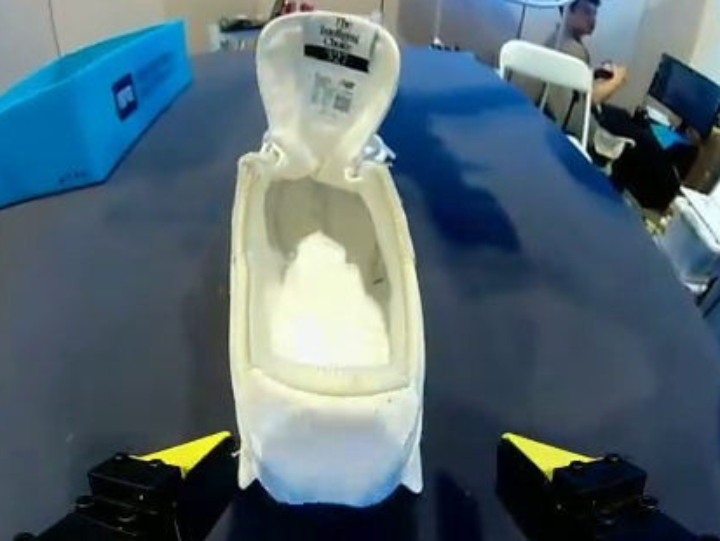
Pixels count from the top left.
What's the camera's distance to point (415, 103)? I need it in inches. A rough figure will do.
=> About 20 inches
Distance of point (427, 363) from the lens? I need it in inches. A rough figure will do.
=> About 9 inches
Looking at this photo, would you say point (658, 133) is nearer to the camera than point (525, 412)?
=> No
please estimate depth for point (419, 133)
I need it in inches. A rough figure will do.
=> About 17 inches
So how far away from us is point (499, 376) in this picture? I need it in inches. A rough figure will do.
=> About 8 inches
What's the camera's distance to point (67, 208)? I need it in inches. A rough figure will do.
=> About 13 inches
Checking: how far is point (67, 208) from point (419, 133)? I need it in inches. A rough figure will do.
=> About 17 inches
